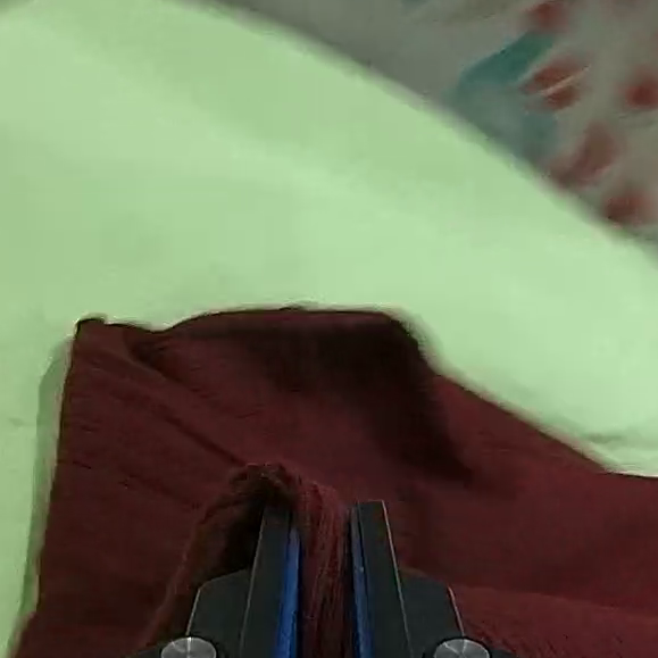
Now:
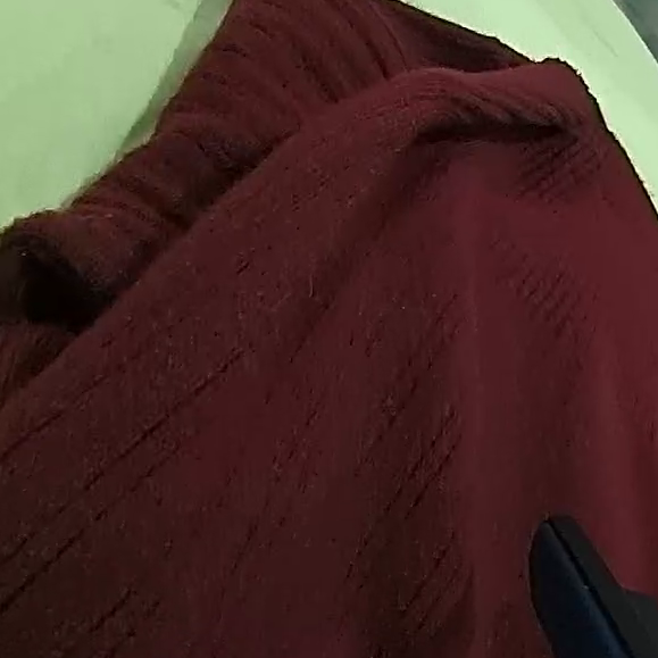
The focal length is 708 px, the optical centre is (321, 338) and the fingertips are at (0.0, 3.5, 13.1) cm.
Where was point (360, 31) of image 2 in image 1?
[168, 417]
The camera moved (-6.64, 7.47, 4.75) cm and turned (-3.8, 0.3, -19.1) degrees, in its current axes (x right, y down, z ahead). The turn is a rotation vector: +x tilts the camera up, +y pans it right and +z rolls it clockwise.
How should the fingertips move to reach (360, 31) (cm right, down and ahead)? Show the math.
Match in image 1: (168, 417)
Lens distortion: too large to triangulate
Estimated depth ~ 18.9 cm
Right of the camera ~ 1.1 cm
Down from the camera ~ -8.8 cm
From the fingertips = (right, down, depth) - fingertips = (1.1, -8.8, 18.9) - (0.0, 3.5, 13.1) = (1.1, -12.3, 5.8) cm
Between the fingers? no
